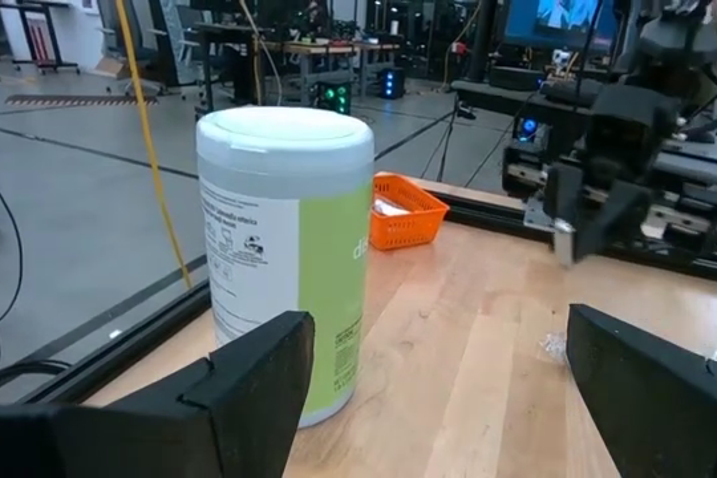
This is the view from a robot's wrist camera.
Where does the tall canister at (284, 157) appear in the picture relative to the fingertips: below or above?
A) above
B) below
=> A)
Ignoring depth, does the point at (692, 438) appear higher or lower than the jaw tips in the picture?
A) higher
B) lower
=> B)
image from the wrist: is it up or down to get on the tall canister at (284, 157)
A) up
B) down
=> A)
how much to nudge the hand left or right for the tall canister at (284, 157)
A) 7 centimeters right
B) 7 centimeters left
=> B)
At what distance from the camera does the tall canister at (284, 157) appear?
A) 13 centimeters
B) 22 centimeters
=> B)
